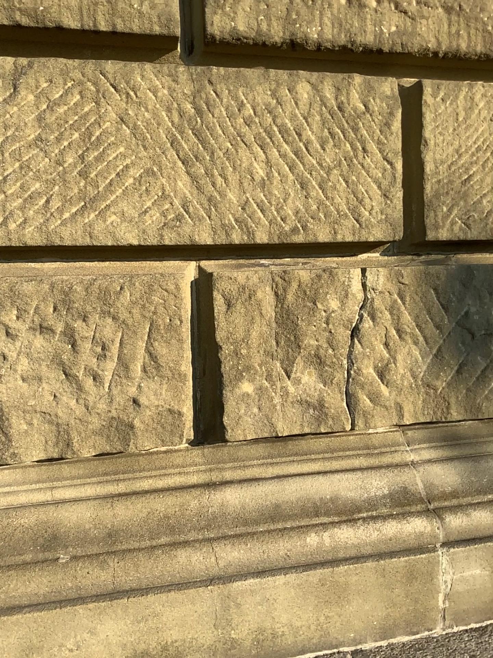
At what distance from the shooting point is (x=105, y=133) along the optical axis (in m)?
1.31

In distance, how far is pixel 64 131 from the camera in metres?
1.28

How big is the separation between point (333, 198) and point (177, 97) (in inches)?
18.6

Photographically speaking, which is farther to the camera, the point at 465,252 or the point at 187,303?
the point at 465,252

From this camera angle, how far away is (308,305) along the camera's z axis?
1.44m

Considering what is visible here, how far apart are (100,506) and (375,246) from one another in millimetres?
1032

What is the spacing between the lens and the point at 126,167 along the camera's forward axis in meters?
1.32

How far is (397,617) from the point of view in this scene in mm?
1414

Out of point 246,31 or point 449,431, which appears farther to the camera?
point 449,431

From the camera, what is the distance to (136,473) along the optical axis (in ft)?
4.67

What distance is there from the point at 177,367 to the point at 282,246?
0.46 m

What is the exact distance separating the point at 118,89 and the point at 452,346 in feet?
3.64

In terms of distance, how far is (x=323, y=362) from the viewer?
1455 millimetres

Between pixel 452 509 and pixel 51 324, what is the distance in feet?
3.78

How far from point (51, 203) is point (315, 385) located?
2.64 feet

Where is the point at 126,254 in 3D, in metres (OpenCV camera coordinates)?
(-0.32, -0.18, 1.44)

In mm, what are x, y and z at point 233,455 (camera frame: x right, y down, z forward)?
(-32, 367, 1504)

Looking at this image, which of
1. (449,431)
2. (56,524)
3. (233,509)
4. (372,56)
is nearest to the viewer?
(56,524)

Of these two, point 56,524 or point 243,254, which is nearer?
point 56,524

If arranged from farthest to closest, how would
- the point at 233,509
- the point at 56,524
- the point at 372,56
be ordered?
the point at 372,56, the point at 233,509, the point at 56,524

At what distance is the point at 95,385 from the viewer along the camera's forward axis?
133cm

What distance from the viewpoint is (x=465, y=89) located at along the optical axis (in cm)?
153

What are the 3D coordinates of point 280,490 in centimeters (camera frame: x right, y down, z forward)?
(9, 45, 146)
